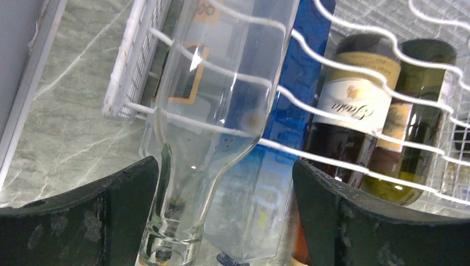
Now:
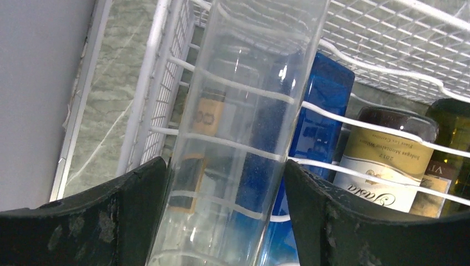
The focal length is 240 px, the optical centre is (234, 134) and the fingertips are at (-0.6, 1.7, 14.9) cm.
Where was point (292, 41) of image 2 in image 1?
out of view
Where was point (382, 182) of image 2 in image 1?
[361, 96]
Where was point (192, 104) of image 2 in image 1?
out of view
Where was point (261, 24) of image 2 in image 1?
out of view
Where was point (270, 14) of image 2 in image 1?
out of view
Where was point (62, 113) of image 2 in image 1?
[28, 33]
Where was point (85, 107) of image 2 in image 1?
[64, 13]
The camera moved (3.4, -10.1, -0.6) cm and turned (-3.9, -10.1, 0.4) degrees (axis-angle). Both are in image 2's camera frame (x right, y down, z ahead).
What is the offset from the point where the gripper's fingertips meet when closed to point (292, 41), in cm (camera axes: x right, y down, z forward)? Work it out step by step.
Match in image 1: out of view, so can't triangulate
Depth ~ 13.3 cm
Right of the camera = (x - centre x) * depth / focal length = (292 - 234) * 13.3 / 240 = 3.2 cm
Down from the camera = (y - centre y) * depth / focal length = (41 - 134) * 13.3 / 240 = -5.2 cm
Offset = (right, down, depth) - fingertips = (3.2, -5.2, 13.3) - (-0.6, 1.7, 14.9) = (3.8, -6.9, -1.6) cm
Between the fingers? no
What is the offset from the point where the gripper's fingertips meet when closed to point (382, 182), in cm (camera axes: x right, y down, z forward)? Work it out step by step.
Match in image 1: (361, 96)
Lens distortion: small
With the camera's turn undone = (361, 96) rotated by (3.9, 10.1, -0.4) degrees = (424, 72)
Parallax in y = 72 - 182 = -110 px
Pixels from centre = 72 - 134 = -62 px
Depth = (focal length * move down - pixels from centre * move ahead) / parallax = (240 * (-10.1) - (-62) * (-0.6)) / (-110) = (-2424 - 37.2) / (-110) = -2461.2 / (-110) = 22.4 cm
Right of the camera ~ 14.0 cm
Down from the camera ~ 4.5 cm
Offset = (right, down, depth) - fingertips = (14.0, 4.5, 22.4) - (-0.6, 1.7, 14.9) = (14.6, 2.8, 7.5) cm
Between the fingers? no
